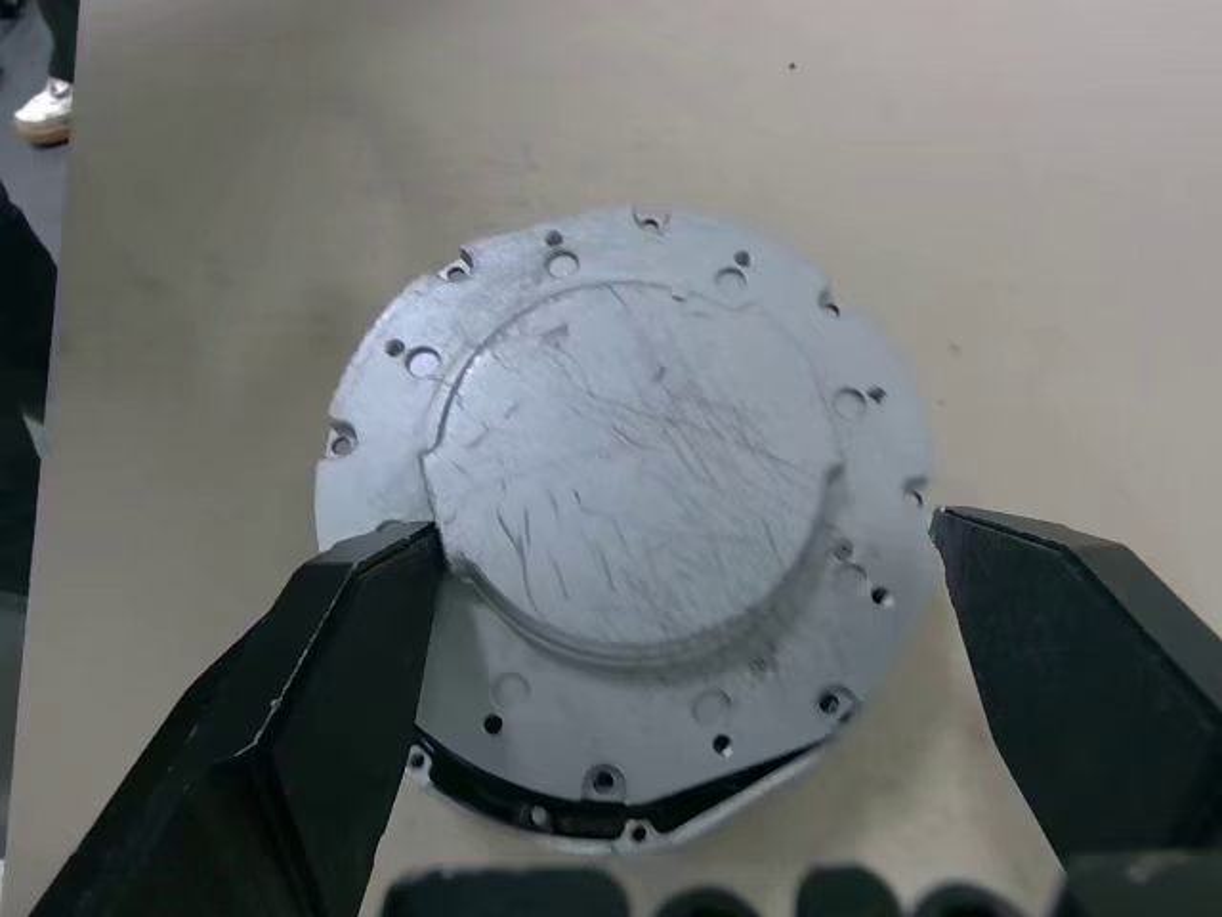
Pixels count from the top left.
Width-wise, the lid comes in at 7.1 centimeters.
